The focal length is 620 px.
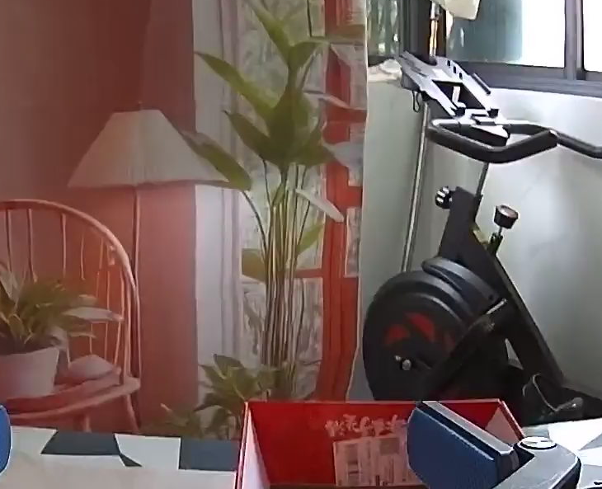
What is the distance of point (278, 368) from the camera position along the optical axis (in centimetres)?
125.6

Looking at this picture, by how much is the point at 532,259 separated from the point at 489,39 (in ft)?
2.31

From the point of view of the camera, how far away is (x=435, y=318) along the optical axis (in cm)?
150.1

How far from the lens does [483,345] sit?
1.38 meters

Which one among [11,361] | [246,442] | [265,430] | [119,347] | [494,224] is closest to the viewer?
[246,442]

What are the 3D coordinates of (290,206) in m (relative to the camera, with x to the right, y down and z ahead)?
(-0.019, -0.073, 1.189)

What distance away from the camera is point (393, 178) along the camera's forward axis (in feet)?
5.90

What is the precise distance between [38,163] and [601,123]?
1.25 m

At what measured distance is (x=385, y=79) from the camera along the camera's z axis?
1.71 meters

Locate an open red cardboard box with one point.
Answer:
[266,486]

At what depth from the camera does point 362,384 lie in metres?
1.76

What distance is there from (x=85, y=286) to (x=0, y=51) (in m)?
0.41

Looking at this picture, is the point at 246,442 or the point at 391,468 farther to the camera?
the point at 391,468

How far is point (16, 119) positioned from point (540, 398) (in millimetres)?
1012

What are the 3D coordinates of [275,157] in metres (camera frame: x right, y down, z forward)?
(-0.047, -0.161, 1.145)

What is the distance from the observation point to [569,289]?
4.932 ft

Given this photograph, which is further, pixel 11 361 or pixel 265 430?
pixel 11 361

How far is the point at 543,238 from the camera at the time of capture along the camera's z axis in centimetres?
156.3
